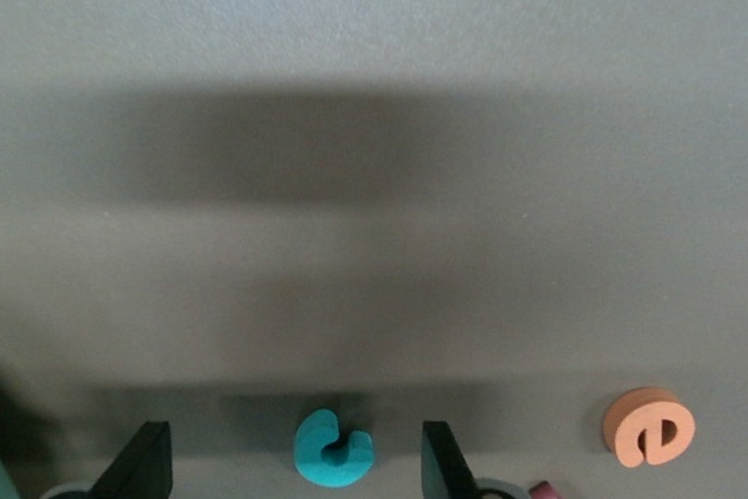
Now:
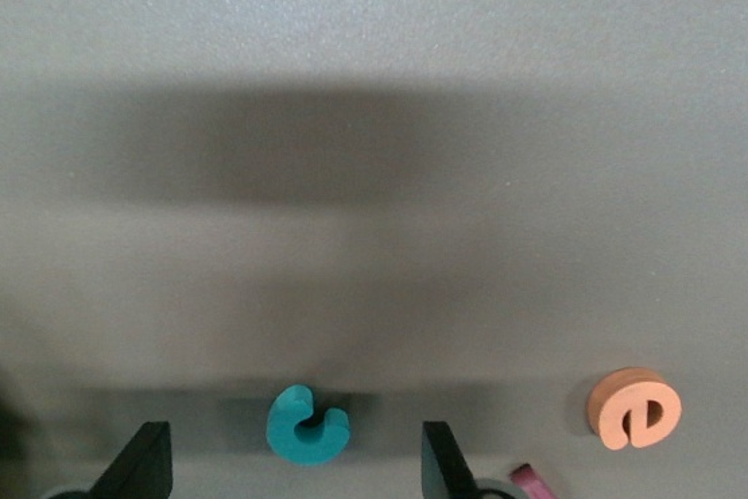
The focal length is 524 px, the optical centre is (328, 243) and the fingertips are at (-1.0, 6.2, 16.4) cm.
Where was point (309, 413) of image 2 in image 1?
[335, 437]
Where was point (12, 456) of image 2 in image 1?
[37, 457]
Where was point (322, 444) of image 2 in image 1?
[348, 466]
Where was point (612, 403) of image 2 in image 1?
[627, 423]
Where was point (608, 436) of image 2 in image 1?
[624, 454]
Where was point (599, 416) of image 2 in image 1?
[614, 435]
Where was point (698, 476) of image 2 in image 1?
[713, 492]
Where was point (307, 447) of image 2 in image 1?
[333, 468]
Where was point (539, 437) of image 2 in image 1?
[556, 454]
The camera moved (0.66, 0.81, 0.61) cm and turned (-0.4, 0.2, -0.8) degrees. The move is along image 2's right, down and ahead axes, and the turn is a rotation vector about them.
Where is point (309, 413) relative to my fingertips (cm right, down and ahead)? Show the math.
Same point in image 1: (335, 437)
Lens distortion: small
With the camera's turn undone = (335, 437) rotated by (0.4, -0.2, 0.8) degrees = (330, 433)
Shift in x = 330 − 309 = 21 px
Pixels from centre = 330 − 328 = 2 px
Depth = (focal length × move right − pixels from centre × move ahead) / shift = (524 × 0.66 − 2 × 0.61) / 21 = (345.84 − 1.22) / 21 = 344.62 / 21 = 16.4 cm
Right of the camera = (x − centre x) × depth / focal length = (309 − 328) × 16.4 / 524 = -0.6 cm
Down from the camera = (y − centre y) × depth / focal length = (413 − 243) × 16.4 / 524 = 5.3 cm
Offset = (right, down, depth) − fingertips = (-0.6, 5.3, 16.4) − (-1.0, 6.2, 16.4) = (0.4, -0.9, 0.0) cm
Would closing now pinch that exact spot? yes
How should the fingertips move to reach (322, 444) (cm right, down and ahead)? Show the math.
Same point in image 1: (348, 466)
Lens distortion: small
With the camera's turn undone = (348, 466) rotated by (0.4, -0.2, 0.8) degrees = (343, 462)
Shift in x = 343 − 322 = 21 px
Pixels from centre = 343 − 328 = 15 px
Depth = (focal length × move right − pixels from centre × move ahead) / shift = (524 × 0.66 − 15 × 0.61) / 21 = (345.84 − 9.15) / 21 = 336.69 / 21 = 16.0 cm
Right of the camera = (x − centre x) × depth / focal length = (322 − 328) × 16.0 / 524 = -0.2 cm
Down from the camera = (y − centre y) × depth / focal length = (444 − 243) × 16.0 / 524 = 6.1 cm
Offset = (right, down, depth) − fingertips = (-0.2, 6.1, 16.0) − (-1.0, 6.2, 16.4) = (0.8, -0.1, -0.4) cm
Would closing now pinch that exact spot? yes
